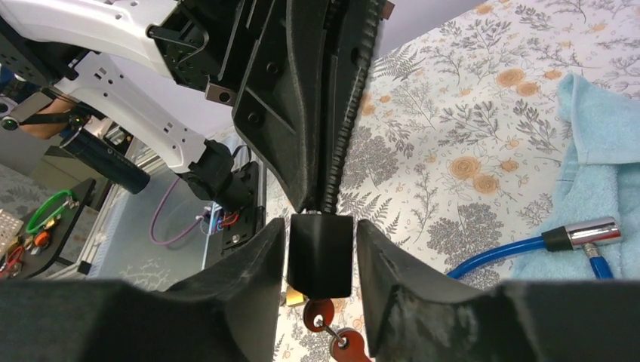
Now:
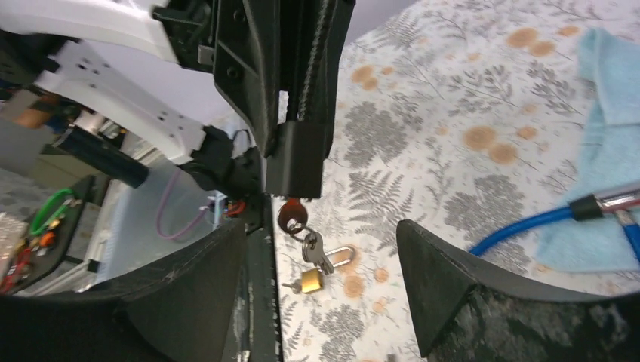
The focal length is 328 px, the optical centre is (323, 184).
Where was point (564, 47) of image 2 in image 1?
[547, 89]
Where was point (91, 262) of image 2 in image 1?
[83, 263]
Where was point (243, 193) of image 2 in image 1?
[238, 206]
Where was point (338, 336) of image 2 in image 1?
[317, 351]
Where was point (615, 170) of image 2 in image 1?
[585, 205]
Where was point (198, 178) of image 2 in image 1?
[195, 188]
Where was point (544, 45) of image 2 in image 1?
[530, 86]
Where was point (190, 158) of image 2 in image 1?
[188, 170]
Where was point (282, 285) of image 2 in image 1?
hidden
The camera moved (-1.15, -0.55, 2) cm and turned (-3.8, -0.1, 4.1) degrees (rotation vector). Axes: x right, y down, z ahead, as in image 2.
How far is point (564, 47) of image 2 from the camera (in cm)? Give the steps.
Match in image 1: (547, 89)
Lens distortion: small
Corrected for the turn = (547, 89) rotated by (3.8, 0.1, -4.1) degrees = (545, 48)
Disparity in x = 545 − 564 = -19 px
Pixels from centre = 545 − 323 = 222 px
Depth = (focal length × move right − pixels from centre × move ahead) ÷ disparity = (328 × (-1.15) − 222 × 2) ÷ (-19) = (-377.2 − 444) ÷ (-19) = -821.2 ÷ (-19) = 43.2 cm
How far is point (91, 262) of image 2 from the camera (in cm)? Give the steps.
Match in image 1: (83, 263)
Lens distortion: small
Corrected for the turn = (83, 263) rotated by (3.8, 0.1, -4.1) degrees = (93, 257)
Disparity in y = 257 − 262 = -5 px, too small to triangulate
Depth ≈ 77.2 cm
